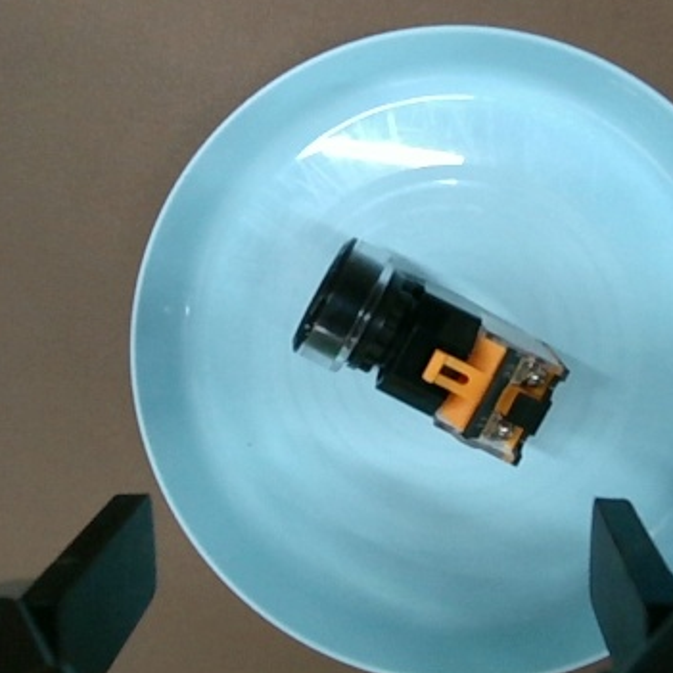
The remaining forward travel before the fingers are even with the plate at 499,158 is 6.1 centimeters.
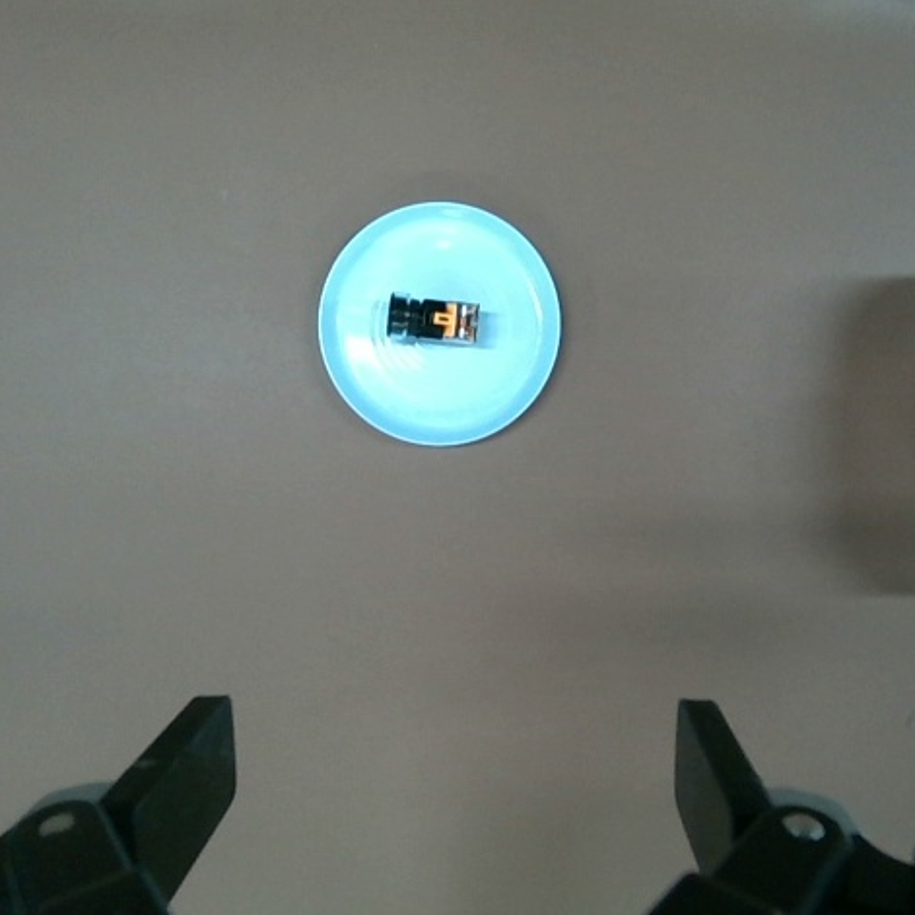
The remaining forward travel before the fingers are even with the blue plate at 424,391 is 43.8 centimeters.
